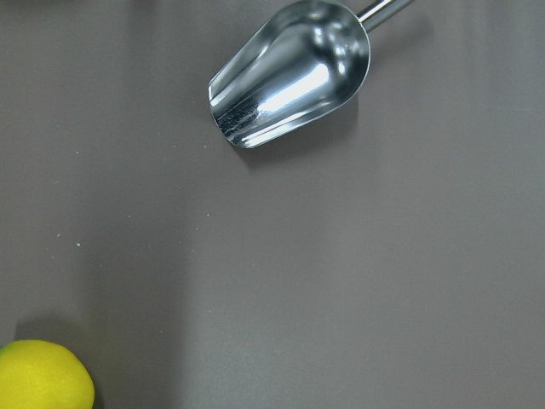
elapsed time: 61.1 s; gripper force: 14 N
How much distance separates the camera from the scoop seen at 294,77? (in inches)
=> 13.6
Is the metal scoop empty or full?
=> The metal scoop is empty.
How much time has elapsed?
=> 61.1 s
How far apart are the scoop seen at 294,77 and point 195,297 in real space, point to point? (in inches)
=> 8.5
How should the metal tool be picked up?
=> Grasp it firmly by its handle and lift it straight up.
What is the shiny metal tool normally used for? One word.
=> Scooping
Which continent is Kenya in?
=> Kenya is in Africa.
